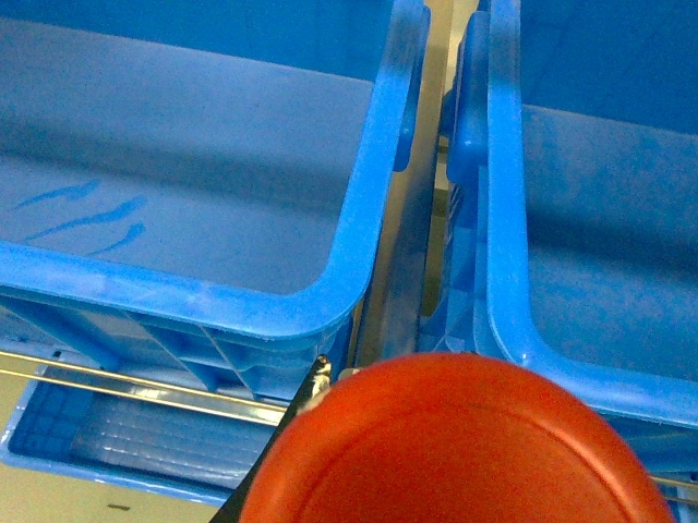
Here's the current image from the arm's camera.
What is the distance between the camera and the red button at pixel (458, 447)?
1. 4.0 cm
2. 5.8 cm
2
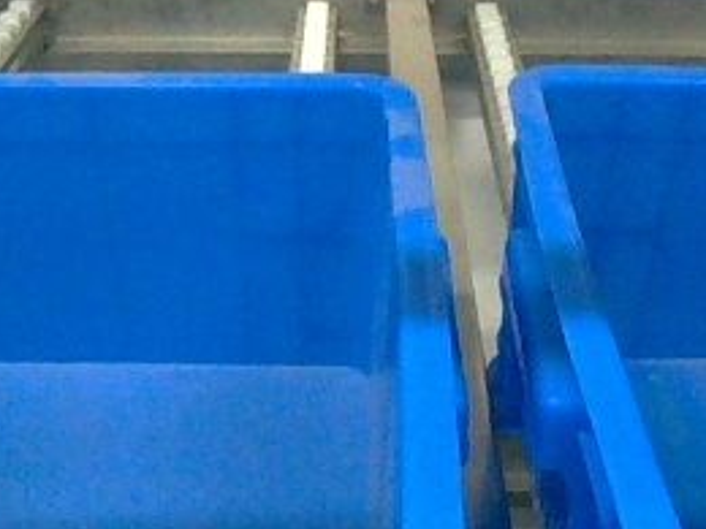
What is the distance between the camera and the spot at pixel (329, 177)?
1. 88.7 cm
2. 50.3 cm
2
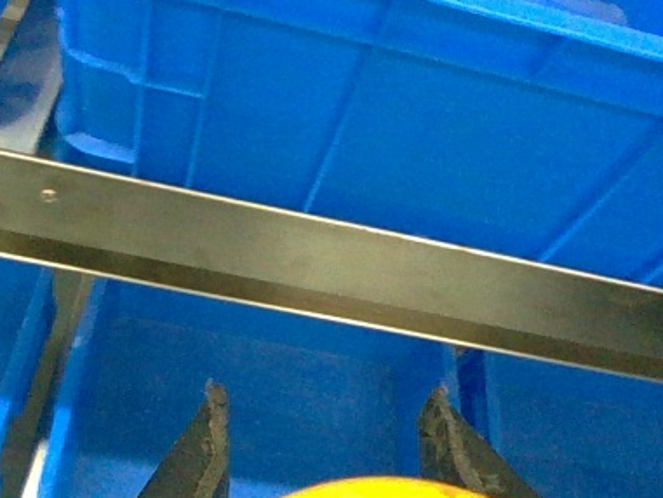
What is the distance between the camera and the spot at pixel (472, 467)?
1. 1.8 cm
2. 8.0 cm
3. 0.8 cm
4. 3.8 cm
2
